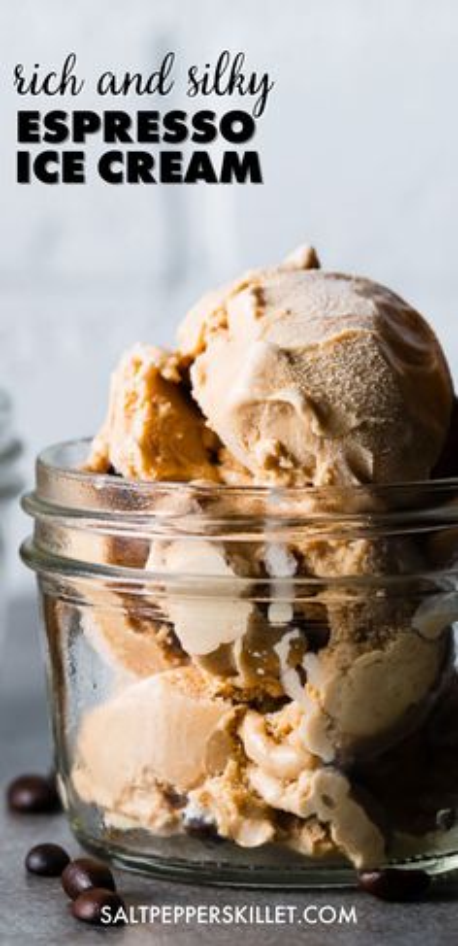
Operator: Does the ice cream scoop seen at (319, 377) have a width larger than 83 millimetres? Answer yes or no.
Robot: no
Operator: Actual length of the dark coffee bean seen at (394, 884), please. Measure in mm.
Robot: 13 millimetres
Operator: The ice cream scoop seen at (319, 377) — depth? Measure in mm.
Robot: 477 millimetres
